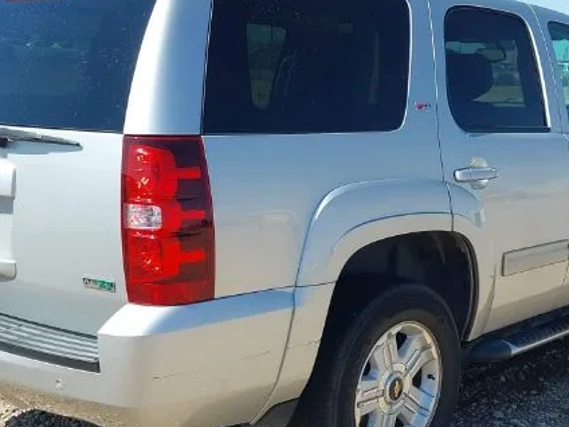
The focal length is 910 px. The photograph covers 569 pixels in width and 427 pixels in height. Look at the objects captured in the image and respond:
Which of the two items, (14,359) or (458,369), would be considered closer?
(14,359)

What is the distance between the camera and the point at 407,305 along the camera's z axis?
135 inches

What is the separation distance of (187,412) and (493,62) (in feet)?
7.14

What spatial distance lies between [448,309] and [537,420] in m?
1.01

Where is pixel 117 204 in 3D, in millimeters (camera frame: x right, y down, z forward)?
(-493, -25, 2761)

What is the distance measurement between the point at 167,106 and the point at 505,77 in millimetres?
1947

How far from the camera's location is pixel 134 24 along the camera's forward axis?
116 inches

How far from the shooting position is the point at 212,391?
2905mm

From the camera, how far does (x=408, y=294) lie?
3445mm

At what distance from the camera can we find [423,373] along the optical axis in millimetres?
3695

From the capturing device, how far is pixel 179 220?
274 cm

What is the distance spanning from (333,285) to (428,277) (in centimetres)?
92

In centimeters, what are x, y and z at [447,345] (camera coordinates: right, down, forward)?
(67, 55, 368)

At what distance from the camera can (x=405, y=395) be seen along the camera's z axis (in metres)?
3.62

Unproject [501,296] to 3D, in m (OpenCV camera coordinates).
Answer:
(0.97, 0.37, 4.00)

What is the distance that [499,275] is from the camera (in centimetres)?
393

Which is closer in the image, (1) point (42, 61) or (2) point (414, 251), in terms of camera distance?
(1) point (42, 61)

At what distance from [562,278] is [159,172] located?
7.95 feet

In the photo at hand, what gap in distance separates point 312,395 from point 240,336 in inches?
20.7

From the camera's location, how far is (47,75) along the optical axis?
3.07 m

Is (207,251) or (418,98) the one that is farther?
(418,98)
